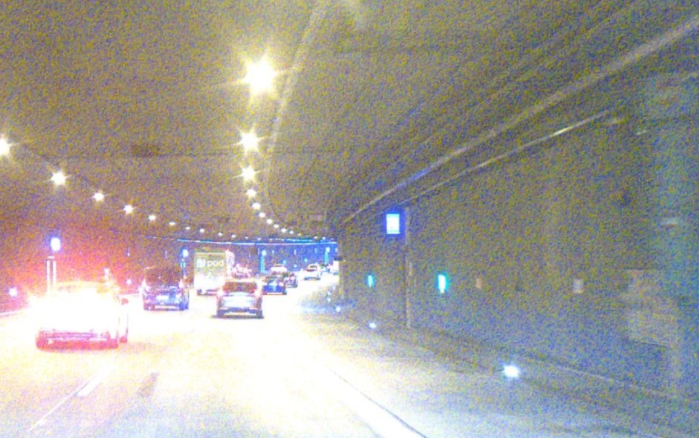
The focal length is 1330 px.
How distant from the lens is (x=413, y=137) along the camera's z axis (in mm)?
36006

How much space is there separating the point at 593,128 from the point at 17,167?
26.7 meters

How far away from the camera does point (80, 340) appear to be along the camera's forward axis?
2743 centimetres

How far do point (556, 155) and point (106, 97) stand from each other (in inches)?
388

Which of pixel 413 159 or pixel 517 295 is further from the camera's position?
pixel 413 159

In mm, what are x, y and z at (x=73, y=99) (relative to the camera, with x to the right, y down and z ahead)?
(-5691, -2354, 27138)

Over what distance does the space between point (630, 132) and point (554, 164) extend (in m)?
4.43

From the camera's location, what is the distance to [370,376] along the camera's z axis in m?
21.7

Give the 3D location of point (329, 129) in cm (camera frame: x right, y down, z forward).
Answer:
(-54, -221, 3466)

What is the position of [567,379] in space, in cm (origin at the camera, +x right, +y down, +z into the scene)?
(313, 222, 1961)

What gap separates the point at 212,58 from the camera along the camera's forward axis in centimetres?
2317

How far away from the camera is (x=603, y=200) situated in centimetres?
1958

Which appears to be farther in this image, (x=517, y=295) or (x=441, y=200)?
(x=441, y=200)

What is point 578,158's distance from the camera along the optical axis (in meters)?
20.9

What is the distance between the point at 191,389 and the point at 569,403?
5.09 meters

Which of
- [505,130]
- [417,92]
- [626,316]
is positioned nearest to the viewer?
[626,316]

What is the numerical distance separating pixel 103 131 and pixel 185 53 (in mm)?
11634

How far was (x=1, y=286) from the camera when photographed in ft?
193

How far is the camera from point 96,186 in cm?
5162

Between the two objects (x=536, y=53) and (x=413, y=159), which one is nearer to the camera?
(x=536, y=53)

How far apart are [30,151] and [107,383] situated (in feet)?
60.9

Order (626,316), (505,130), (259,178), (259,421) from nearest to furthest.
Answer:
(259,421) → (626,316) → (505,130) → (259,178)

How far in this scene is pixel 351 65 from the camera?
24.4 m
